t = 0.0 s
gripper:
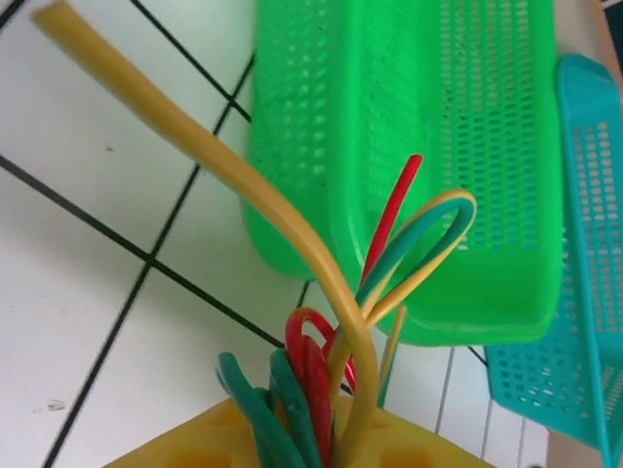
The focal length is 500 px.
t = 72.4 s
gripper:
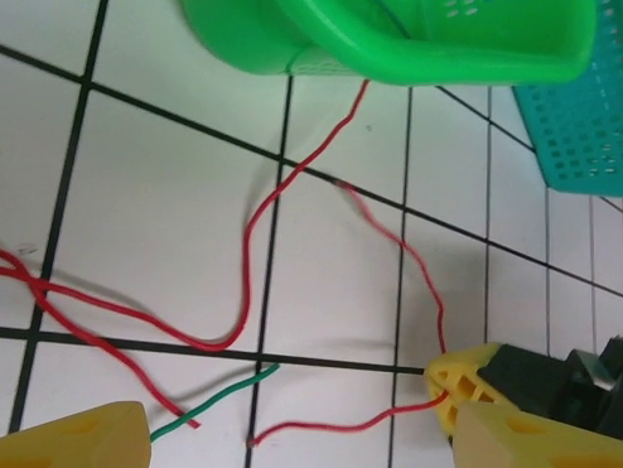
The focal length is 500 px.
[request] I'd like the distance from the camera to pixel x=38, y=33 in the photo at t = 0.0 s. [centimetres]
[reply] 19.4 centimetres
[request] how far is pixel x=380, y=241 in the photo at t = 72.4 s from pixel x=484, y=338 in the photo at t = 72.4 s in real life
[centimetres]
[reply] 12.8 centimetres
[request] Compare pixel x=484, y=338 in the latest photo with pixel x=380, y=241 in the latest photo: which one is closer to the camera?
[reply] pixel x=380, y=241 in the latest photo
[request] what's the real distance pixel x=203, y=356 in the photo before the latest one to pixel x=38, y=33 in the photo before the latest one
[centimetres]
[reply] 15.7 centimetres
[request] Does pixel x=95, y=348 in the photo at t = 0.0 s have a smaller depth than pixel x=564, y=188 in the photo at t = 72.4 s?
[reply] yes
